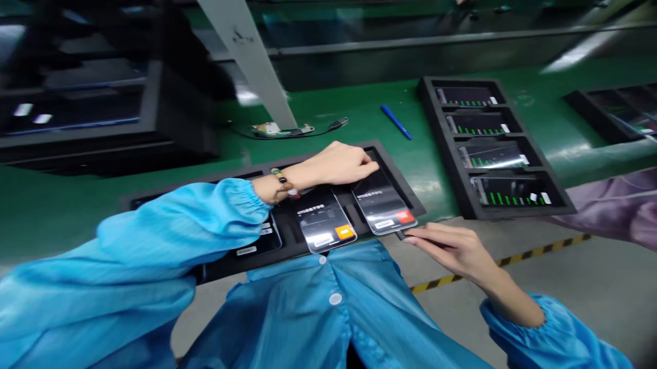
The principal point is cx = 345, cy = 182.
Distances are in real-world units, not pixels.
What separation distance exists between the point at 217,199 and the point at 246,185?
0.130 feet

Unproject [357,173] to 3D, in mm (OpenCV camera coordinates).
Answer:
(17, -18, 233)

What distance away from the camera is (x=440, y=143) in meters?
0.37

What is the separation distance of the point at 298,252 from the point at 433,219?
26.5 centimetres

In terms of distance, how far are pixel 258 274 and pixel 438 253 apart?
0.42m

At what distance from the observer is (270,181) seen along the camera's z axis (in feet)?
0.63

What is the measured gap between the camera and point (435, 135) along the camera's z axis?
1.259 ft

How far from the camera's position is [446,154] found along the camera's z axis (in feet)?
1.17

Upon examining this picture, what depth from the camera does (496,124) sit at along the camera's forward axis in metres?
0.40

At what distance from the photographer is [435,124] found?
384 millimetres

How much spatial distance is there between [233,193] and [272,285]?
266mm

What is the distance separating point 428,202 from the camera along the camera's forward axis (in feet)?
1.09

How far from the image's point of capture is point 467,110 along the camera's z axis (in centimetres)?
41.4

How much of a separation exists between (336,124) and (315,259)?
41.4cm

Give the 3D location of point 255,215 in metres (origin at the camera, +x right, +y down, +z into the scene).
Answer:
(-0.103, 0.049, 0.182)

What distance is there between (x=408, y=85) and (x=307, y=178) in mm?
488

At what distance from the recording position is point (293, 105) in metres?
0.41

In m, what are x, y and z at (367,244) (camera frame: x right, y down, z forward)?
(0.060, 0.224, 0.442)
